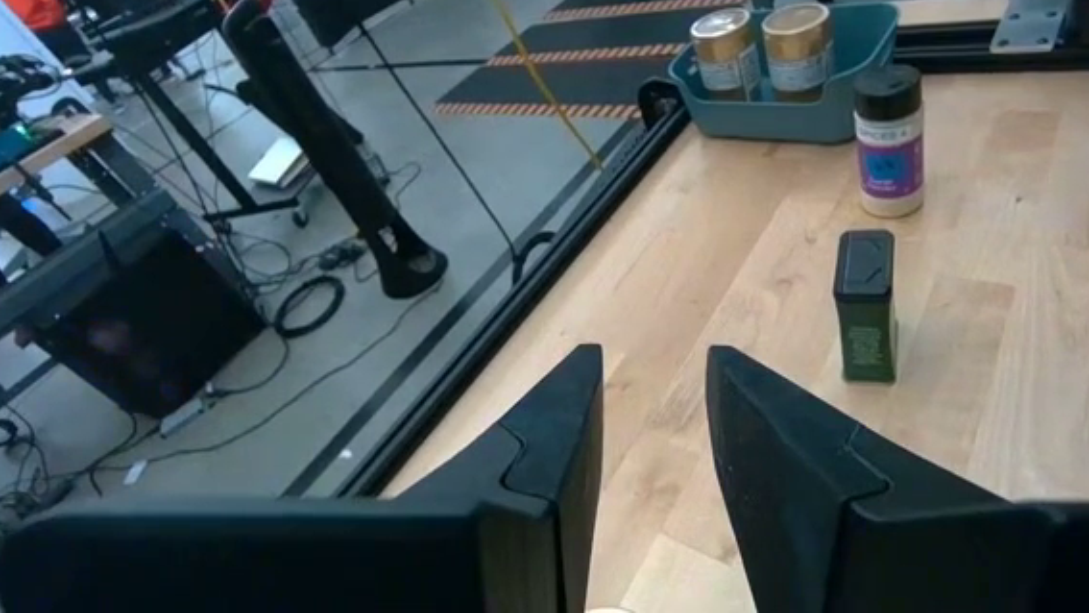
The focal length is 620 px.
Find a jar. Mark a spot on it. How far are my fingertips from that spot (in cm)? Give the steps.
Where the fingertips would meet: pixel (652, 381), depth ≈ 11.0 cm
Jar: pixel (886, 85), depth ≈ 43.3 cm
Ahead = object depth - fingertip depth = 43.3 - 11.0 = 32.3 cm
Right of the fingertips ≈ 19.4 cm
Down from the fingertips ≈ -15.0 cm
Total distance = √(ahead² + right² + down²) = √(32.3² + 19.4² + (-15.0)²) = 40.6 cm
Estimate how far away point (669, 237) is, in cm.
56.5
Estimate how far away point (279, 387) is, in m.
2.002
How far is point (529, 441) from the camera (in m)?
0.070
